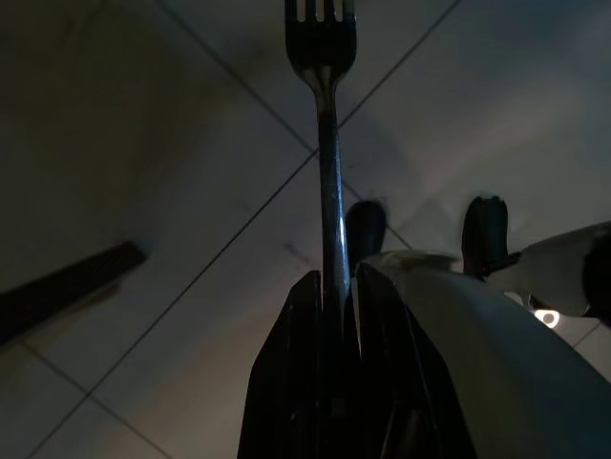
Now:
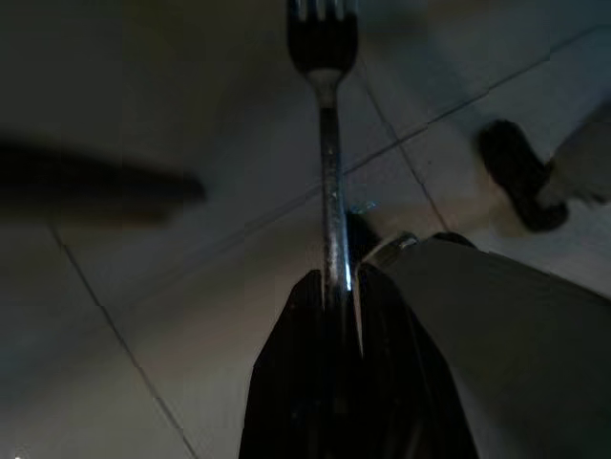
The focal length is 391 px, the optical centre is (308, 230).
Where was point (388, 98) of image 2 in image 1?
[294, 113]
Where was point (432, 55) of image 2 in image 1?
hidden
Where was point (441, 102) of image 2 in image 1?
[348, 105]
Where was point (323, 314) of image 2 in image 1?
on the gripper
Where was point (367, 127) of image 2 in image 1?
[280, 146]
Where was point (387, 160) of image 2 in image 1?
[308, 174]
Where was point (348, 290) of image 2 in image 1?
on the gripper
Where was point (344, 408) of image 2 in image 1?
on the gripper
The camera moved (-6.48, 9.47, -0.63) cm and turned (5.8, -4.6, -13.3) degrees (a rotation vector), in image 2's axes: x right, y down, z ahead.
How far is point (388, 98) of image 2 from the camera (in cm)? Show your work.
Same point in image 1: (294, 113)
Lens distortion: small
Without the rotation = (294, 113) rotated by (-5.8, 4.6, 13.3) degrees = (347, 158)
Parallax in y = 158 - 98 = 60 px
Pixels from centre = 158 - 230 = -72 px
Depth = (focal length * move down - pixels from centre * move ahead) / parallax = (391 * 9.47 - (-72) * (-0.63)) / 60 = (3702.77 - 45.36) / 60 = 3657.41 / 60 = 61.0 cm
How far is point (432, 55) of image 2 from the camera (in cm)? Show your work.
Same point in image 1: hidden, so can't triangulate
Depth by eye: about 61.0 cm
